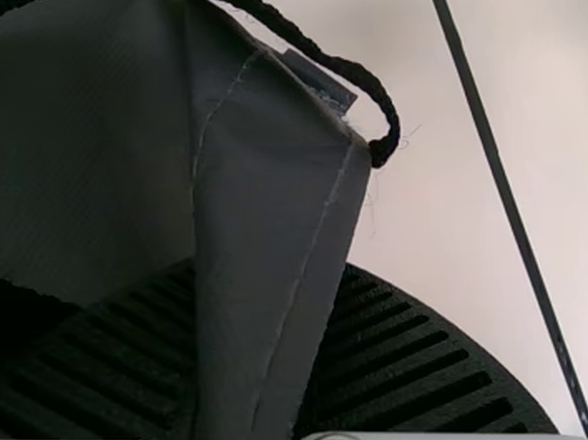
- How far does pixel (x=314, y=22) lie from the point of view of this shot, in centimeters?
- Around 47.2cm.
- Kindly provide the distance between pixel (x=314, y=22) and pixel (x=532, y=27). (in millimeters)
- Looks like 277mm.
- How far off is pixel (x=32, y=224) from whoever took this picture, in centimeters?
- 26.7cm.
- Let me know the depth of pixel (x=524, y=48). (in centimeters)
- Pixel (x=524, y=48) sits about 61.5cm away.
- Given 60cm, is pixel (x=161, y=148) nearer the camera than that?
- Yes
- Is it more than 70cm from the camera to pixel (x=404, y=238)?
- No
